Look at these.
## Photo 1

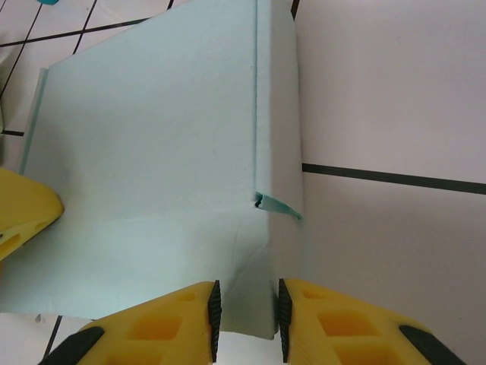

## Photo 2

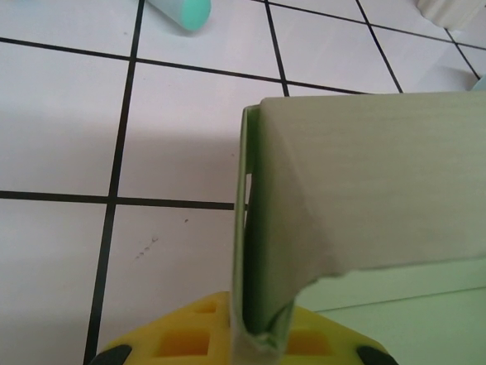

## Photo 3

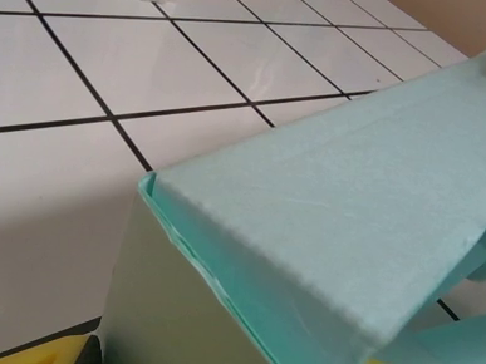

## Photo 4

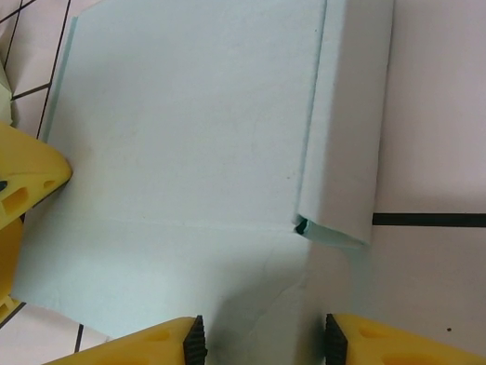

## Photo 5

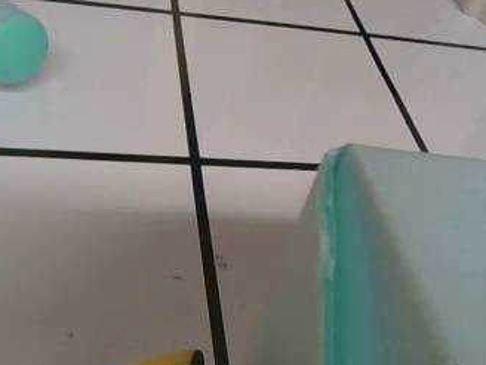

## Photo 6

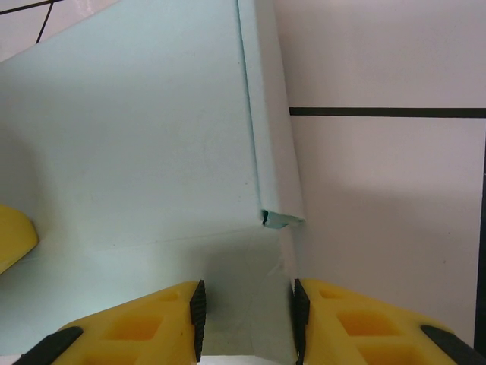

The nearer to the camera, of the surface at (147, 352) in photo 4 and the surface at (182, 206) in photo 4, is the surface at (147, 352) in photo 4.
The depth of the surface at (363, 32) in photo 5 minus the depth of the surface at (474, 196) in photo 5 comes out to 23.3 cm.
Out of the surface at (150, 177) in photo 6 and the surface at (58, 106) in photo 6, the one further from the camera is the surface at (58, 106) in photo 6.
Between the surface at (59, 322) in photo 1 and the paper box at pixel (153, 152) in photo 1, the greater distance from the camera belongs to the surface at (59, 322) in photo 1.
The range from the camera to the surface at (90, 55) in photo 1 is 17.4 cm.
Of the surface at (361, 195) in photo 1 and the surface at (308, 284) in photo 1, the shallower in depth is the surface at (308, 284) in photo 1.
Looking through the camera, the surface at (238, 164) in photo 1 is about 10.1 cm away.
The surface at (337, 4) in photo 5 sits 32.2 cm from the camera.
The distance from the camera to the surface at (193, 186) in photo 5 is 20.5 cm.
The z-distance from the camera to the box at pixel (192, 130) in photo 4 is 12.1 cm.
